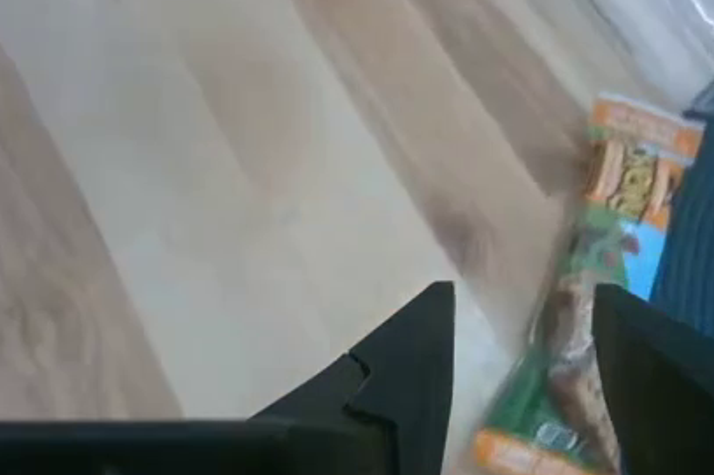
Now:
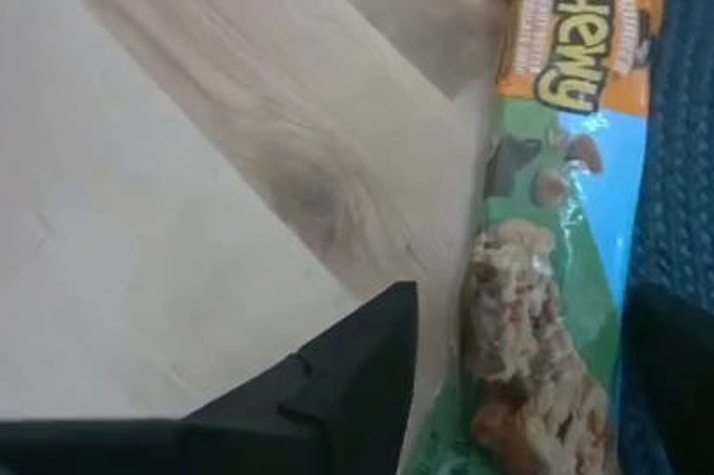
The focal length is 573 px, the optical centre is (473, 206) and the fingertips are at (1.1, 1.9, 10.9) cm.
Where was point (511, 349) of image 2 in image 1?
[576, 341]
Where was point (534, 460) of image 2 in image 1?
[578, 407]
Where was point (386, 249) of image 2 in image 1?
[497, 273]
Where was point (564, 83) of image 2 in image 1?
[624, 203]
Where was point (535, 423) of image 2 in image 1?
[583, 385]
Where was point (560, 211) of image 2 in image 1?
[613, 270]
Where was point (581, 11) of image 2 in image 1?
[638, 167]
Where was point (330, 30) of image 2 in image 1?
[483, 139]
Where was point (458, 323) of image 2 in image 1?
[541, 322]
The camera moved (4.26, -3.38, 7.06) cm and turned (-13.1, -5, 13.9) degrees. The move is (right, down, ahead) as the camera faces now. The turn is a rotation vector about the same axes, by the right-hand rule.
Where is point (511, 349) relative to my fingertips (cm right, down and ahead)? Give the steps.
Same point in image 1: (576, 341)
Lens distortion: small
With the camera's turn undone = (576, 341) rotated by (13.1, 5, -13.9) degrees = (639, 176)
Disparity in y = 176 - 349 = -173 px
Pixels from centre = 176 - 206 = -30 px
Depth = (focal length · move down - pixels from centre · move ahead) / disparity = (573 · (-3.38) - (-30) · 7.06) / (-173) = (-1936.74 - (-211.8)) / (-173) = -1724.94 / (-173) = 10.0 cm
Right of the camera = (x - centre x) · depth / focal length = (511 - 473) · 10.0 / 573 = 0.7 cm
Down from the camera = (y - centre y) · depth / focal length = (349 - 206) · 10.0 / 573 = 2.5 cm
From the fingertips = (right, down, depth) - fingertips = (0.7, 2.5, 10.0) - (1.1, 1.9, 10.9) = (-0.4, 0.6, -0.9) cm
Would closing now pinch that exact spot? yes
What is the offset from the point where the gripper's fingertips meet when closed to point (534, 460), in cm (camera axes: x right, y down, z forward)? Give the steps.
Same point in image 1: (578, 407)
Lens distortion: small
With the camera's turn undone = (578, 407) rotated by (13.1, 5, -13.9) degrees = (653, 237)
Disparity in y = 237 - 460 = -223 px
Pixels from centre = 237 - 206 = 31 px
Depth = (focal length · move down - pixels from centre · move ahead) / disparity = (573 · (-3.38) - 31 · 7.06) / (-223) = (-1936.74 - 218.86) / (-223) = -2155.6 / (-223) = 9.7 cm
Right of the camera = (x - centre x) · depth / focal length = (534 - 473) · 9.7 / 573 = 1.0 cm
Down from the camera = (y - centre y) · depth / focal length = (460 - 206) · 9.7 / 573 = 4.3 cm
From the fingertips = (right, down, depth) - fingertips = (1.0, 4.3, 9.7) - (1.1, 1.9, 10.9) = (-0.1, 2.4, -1.2) cm
Would closing now pinch that exact spot? no
